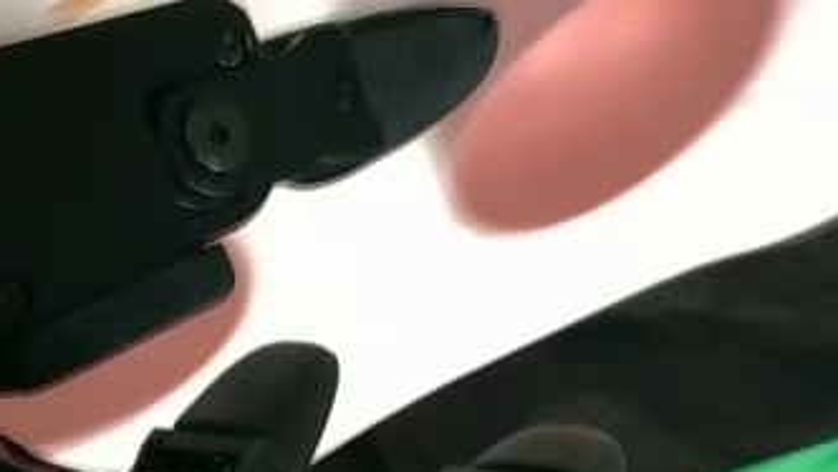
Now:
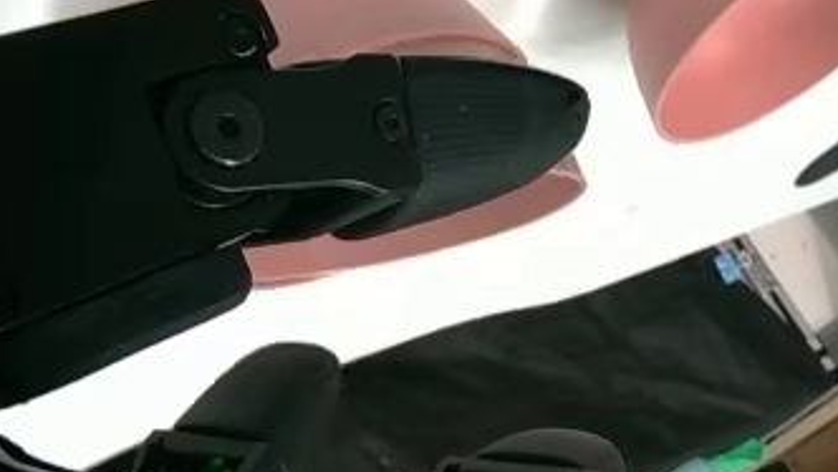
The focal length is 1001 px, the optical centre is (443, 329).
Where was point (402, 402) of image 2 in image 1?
[618, 361]
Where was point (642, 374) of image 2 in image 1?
out of view
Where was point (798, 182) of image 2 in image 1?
out of view
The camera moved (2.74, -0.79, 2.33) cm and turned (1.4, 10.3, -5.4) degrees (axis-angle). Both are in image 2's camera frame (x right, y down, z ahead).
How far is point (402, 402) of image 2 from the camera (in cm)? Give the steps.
Match in image 1: (618, 361)
Lens distortion: small
Without the rotation = (618, 361) rotated by (-1.4, -10.3, 5.4) degrees = (432, 393)
Disparity in x = 432 - 402 = 30 px
Pixels from centre = 432 - 443 = -11 px
Depth = (focal length * move right - pixels from centre * move ahead) / disparity = (1001 * 2.74 - (-11) * 2.33) / 30 = (2742.74 - (-25.63)) / 30 = 2768.37 / 30 = 92.3 cm
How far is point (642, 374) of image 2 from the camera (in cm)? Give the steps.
Match in image 1: out of view, so can't triangulate
Depth ~ 98.7 cm
